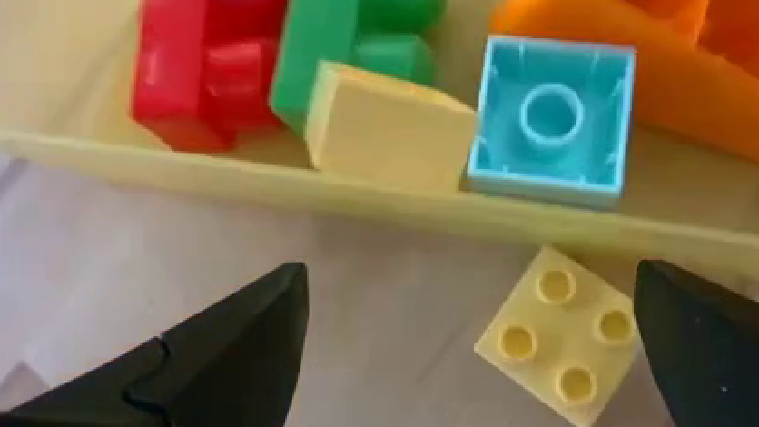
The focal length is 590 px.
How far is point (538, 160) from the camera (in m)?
0.126
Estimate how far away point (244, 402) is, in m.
0.077
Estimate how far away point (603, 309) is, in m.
0.137
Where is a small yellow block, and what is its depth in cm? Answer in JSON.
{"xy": [560, 335], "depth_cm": 13.8}
